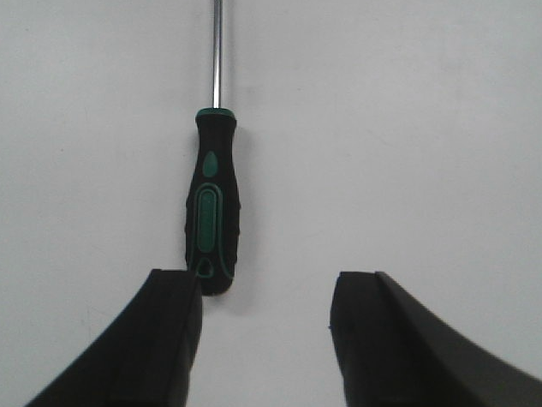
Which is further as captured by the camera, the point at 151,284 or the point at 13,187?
the point at 13,187

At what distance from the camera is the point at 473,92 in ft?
0.873

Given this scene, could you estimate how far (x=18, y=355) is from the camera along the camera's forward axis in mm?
265

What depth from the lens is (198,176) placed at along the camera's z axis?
0.259 meters

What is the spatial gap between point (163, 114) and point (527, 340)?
0.841ft

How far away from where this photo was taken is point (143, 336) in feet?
0.281

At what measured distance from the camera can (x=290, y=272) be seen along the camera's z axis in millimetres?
257

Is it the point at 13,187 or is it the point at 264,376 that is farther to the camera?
the point at 13,187

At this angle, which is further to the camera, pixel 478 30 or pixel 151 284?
pixel 478 30

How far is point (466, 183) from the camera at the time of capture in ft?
0.848

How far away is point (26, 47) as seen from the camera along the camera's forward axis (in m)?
0.286

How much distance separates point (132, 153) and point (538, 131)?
252 mm

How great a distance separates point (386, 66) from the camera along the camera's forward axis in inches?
10.74

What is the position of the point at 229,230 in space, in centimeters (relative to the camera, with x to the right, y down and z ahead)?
(-2.5, 1.6, 25.2)

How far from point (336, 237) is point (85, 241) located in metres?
0.156

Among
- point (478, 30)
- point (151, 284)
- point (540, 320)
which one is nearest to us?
point (151, 284)

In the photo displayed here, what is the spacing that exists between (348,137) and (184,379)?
203 mm

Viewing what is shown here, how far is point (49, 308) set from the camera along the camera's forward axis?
26.5 centimetres

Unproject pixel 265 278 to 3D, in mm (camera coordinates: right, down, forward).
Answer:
(-4, 45, 258)

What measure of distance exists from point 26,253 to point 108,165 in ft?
0.247

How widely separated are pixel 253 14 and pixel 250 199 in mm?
123

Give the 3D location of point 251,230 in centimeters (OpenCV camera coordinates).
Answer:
(-1.2, 1.6, 26.3)

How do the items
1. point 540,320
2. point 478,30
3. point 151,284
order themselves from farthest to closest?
point 478,30 → point 540,320 → point 151,284
